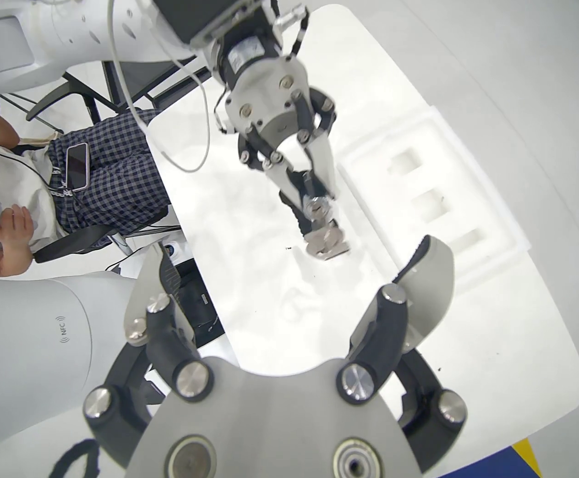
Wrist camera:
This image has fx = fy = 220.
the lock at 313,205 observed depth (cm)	16.8
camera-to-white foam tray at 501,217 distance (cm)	35.8
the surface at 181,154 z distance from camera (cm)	54.1
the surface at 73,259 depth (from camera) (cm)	137.2
